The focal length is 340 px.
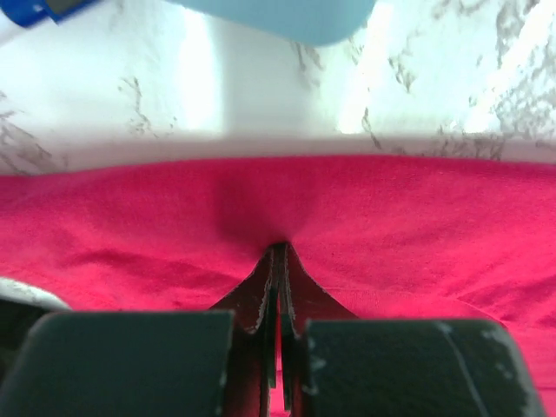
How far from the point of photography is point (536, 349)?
0.204m

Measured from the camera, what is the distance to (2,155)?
0.114 m

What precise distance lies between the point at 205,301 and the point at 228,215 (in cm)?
6.1

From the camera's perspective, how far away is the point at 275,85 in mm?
98

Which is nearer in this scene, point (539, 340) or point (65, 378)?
point (65, 378)

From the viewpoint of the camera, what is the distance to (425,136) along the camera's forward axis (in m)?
0.111

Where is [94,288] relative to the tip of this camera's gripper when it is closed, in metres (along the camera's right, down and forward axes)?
(-0.083, 0.017, 0.002)

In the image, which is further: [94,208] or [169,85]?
[94,208]

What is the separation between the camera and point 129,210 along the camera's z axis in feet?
0.399

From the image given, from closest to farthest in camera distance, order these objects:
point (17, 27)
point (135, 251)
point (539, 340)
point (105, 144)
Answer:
point (17, 27) → point (105, 144) → point (135, 251) → point (539, 340)

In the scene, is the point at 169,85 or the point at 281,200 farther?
the point at 281,200

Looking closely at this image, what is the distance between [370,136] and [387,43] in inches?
1.15

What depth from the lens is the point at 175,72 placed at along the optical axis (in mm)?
95

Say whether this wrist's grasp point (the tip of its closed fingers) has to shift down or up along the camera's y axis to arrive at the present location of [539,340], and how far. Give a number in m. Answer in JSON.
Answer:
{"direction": "down", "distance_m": 0.058}

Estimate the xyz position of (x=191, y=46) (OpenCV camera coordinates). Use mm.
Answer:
(-24, -44, 90)

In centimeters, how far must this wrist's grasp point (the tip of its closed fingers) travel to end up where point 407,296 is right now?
7.1

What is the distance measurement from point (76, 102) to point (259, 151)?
0.057m

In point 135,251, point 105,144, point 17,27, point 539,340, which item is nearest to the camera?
point 17,27

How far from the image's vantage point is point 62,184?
0.385ft

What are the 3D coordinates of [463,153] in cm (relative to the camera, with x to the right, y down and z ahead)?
(6.2, -2.0, 11.6)

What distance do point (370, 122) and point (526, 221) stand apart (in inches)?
2.95

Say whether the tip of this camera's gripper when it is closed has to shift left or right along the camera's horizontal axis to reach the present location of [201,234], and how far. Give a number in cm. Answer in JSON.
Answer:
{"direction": "left", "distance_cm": 3.0}

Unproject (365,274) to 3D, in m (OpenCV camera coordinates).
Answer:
(0.037, 0.029, 0.154)

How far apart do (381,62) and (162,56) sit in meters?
0.060

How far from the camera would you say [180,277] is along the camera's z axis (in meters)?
0.153

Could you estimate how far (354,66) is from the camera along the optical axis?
9.5 cm

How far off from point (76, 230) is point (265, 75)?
0.293ft
